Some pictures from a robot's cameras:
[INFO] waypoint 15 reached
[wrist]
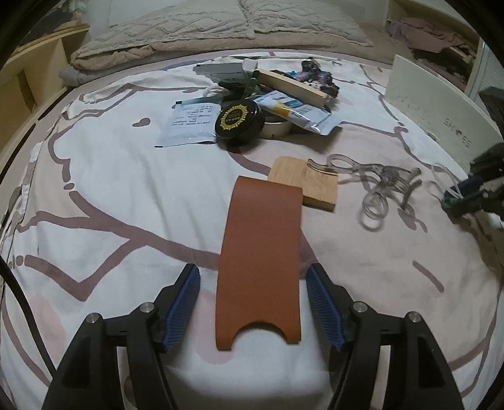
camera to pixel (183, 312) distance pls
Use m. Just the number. 0.082
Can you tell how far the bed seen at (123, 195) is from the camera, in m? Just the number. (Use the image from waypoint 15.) 0.145
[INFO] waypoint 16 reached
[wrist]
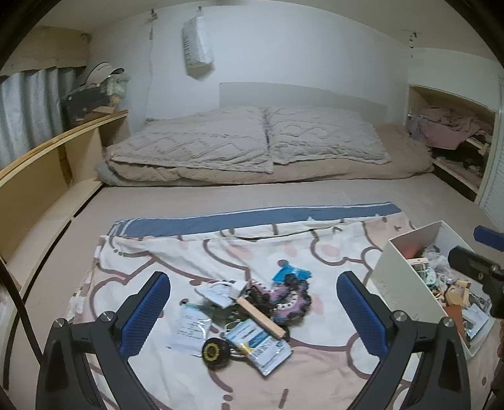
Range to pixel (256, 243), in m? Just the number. 0.467
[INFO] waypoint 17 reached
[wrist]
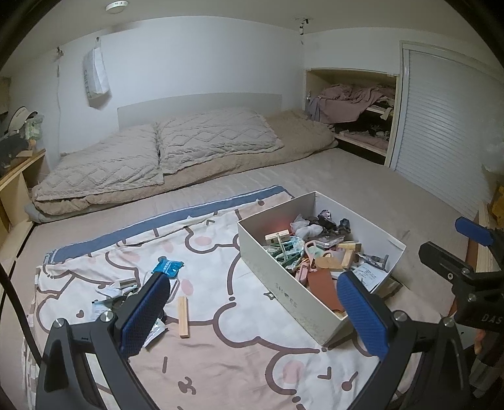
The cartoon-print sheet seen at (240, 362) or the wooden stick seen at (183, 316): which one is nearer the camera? cartoon-print sheet
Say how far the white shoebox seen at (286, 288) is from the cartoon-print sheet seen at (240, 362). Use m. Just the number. 0.162
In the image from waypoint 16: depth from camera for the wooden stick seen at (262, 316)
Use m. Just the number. 0.284
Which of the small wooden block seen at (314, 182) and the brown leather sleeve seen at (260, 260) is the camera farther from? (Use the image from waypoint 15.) small wooden block
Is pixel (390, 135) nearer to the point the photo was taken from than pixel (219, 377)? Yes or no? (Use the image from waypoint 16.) no
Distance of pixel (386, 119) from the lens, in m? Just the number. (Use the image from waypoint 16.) 1.154
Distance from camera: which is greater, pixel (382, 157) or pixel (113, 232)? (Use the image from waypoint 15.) pixel (382, 157)
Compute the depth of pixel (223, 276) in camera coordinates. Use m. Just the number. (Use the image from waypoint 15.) 0.104
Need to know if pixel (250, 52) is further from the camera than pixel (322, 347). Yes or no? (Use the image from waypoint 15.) yes
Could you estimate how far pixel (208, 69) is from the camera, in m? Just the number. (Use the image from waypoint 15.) 0.206
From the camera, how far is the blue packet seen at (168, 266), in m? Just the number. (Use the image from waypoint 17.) 0.449
